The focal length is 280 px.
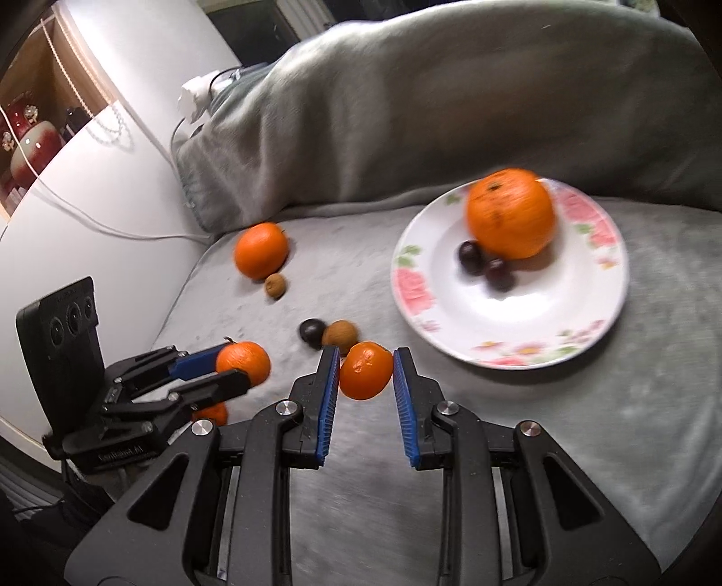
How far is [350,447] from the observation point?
0.169 meters

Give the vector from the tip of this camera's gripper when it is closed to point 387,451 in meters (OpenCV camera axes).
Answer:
(0.015, 0.072, 0.028)

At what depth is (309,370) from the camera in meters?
0.227

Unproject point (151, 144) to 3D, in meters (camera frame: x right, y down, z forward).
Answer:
(-0.404, -0.270, 0.365)

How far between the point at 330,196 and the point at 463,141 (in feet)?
0.647

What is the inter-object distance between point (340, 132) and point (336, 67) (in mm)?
76

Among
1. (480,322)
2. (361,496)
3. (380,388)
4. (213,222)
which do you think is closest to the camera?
(380,388)

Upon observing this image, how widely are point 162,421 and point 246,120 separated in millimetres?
310

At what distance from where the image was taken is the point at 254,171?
336 mm

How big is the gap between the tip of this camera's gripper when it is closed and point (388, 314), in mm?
100

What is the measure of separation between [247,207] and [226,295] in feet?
0.485

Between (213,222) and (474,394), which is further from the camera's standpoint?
(213,222)

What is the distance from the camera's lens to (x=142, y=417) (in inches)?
4.09

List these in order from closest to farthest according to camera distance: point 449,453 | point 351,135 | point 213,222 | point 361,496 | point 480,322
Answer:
point 449,453
point 361,496
point 480,322
point 351,135
point 213,222

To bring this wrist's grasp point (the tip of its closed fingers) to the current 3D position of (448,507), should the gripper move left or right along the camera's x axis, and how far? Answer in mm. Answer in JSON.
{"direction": "right", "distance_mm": 19}

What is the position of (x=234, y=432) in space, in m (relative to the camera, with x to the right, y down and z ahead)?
(-0.039, 0.045, 0.069)

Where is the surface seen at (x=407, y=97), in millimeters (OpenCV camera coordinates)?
(38, -161, 198)

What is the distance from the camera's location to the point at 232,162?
0.342 meters

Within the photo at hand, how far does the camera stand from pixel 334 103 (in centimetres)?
23.5

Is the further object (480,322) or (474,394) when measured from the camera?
(480,322)

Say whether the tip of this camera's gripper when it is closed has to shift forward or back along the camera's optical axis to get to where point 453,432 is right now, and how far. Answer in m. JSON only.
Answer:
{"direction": "back", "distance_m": 0.061}

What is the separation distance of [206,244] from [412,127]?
1.525ft

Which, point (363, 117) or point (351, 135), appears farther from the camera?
point (351, 135)

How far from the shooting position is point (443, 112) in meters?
0.200

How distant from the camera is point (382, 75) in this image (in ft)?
0.609

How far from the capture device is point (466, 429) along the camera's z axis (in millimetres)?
68

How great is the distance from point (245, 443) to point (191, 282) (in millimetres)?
490
